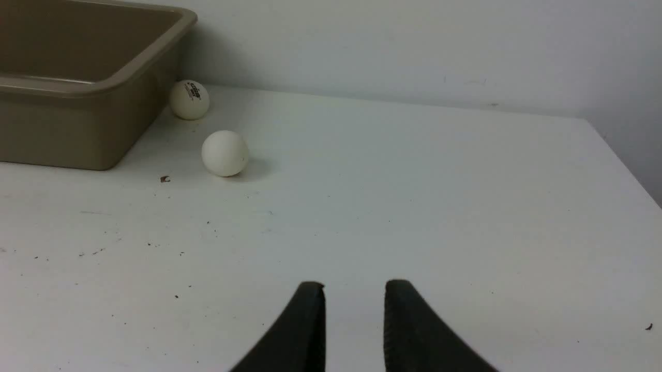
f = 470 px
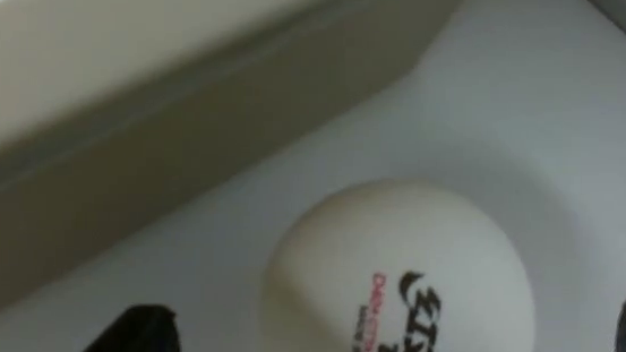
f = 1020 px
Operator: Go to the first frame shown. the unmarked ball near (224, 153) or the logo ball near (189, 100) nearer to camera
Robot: unmarked ball
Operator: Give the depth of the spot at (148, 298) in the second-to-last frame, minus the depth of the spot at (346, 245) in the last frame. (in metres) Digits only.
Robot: 0.174
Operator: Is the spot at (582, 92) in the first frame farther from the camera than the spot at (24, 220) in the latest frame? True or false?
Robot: true
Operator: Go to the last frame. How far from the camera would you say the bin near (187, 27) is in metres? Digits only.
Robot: 0.079
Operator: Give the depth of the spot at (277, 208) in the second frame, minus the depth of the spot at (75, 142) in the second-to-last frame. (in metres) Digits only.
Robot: -0.214
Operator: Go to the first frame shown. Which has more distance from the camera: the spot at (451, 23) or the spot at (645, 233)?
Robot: spot at (451, 23)
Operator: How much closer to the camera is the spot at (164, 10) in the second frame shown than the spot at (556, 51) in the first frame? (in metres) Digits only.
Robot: 0.473
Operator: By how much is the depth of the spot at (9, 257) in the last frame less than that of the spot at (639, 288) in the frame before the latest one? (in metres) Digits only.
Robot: 0.211
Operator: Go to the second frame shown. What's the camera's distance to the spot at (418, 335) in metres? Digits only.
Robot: 0.132
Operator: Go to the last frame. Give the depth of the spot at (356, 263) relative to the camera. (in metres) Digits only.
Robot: 0.135
